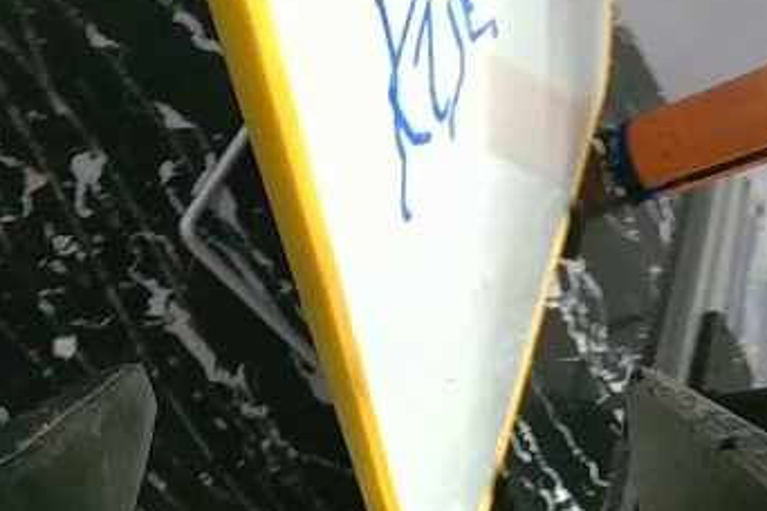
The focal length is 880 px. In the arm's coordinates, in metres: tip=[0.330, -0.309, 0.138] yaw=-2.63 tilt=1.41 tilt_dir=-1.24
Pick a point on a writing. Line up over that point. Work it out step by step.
Writing: at (404, 1)
Spot straight below the gripper: (18, 498)
Error right in the picture: about -0.011 m (measured parallel to the ground, though from here the point appears right of the landing spot)
Error up in the picture: about 0.072 m
Picture right, in the arm's axes = (cos(yaw), sin(yaw)) = (cos(-2.63), sin(-2.63)) = (-0.872, -0.490)
Picture up, in the arm's axes = (-sin(yaw), cos(yaw)) = (0.490, -0.872)
Move = error right * picture right + error up * picture up = -0.011 * (-0.872, -0.490) + 0.072 * (0.490, -0.872) = (0.045, -0.057) m
Goal = tip + move = (0.330, -0.309) + (0.045, -0.057) = (0.375, -0.366) m
Length of the move = sqrt(0.045^2 + (-0.057)^2) = 0.073 m
Lined up before the move (within 0.02 m)? 0.073 >= 0.02, so no
